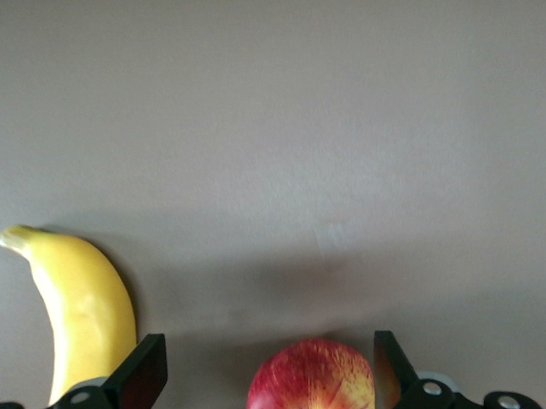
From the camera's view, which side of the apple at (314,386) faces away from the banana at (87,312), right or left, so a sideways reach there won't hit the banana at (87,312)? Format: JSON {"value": "right"}
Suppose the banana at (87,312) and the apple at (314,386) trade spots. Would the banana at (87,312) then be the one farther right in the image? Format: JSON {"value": "yes"}
